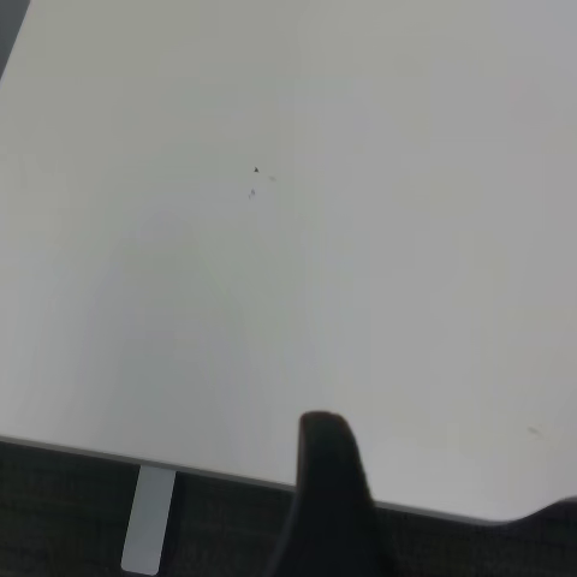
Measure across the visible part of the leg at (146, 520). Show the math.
Actual span ≈ 6.2 cm
Endpoints: (130, 517), (166, 524)
Span in the image = √((166 - 130)² + (524 - 517)²) = 37 px
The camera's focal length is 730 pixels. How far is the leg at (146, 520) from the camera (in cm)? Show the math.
Depth = focal length · actual span / span in the image = 730 · 6.2 / 37 = 122.3 cm
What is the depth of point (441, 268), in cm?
53.0
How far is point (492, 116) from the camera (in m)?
0.590
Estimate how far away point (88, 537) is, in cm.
123.8
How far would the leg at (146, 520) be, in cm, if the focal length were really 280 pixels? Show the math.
Depth = focal length · actual span / span in the image = 280 · 6.2 / 37 = 46.9 cm
